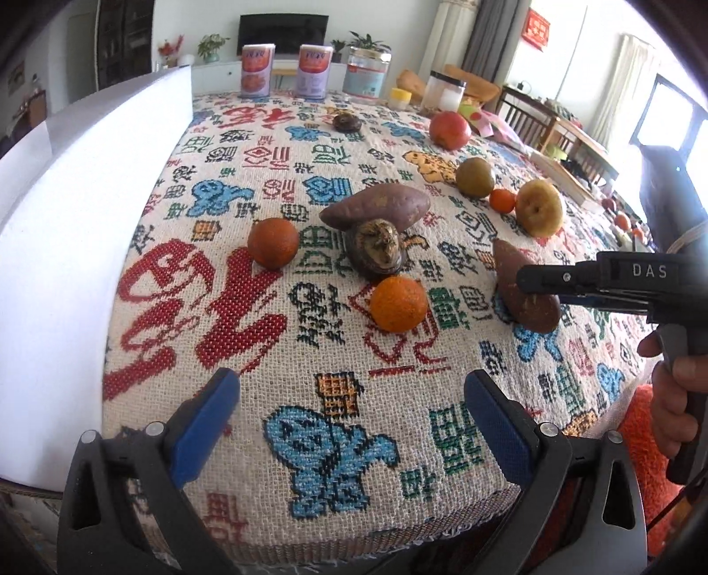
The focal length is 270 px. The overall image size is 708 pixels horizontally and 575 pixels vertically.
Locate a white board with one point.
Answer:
(80, 212)

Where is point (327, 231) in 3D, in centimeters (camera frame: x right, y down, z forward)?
(-1.7, -4.6, 19.9)

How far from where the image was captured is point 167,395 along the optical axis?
107 millimetres

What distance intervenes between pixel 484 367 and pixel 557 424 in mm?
74

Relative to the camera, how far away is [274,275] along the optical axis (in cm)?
16.5

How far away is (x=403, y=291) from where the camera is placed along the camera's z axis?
0.14 m

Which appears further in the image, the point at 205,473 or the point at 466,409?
the point at 466,409

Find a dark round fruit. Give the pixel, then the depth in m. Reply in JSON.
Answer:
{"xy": [376, 250], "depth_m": 0.161}

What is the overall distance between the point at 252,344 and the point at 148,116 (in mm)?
216

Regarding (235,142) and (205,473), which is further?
(235,142)

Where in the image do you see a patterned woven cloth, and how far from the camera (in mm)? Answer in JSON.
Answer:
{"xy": [336, 442], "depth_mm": 113}

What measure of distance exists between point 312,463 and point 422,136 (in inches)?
18.37

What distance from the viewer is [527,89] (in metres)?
1.53

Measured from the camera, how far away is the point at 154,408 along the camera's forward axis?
0.333 feet

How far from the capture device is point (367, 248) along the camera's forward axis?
0.16 m

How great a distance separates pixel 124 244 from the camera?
14.7 centimetres

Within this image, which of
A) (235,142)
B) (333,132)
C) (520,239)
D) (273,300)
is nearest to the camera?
(273,300)

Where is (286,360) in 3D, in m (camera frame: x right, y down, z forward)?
(-0.032, 0.034, 0.133)

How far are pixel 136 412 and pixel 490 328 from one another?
21.9cm

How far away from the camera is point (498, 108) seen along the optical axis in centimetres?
178.0
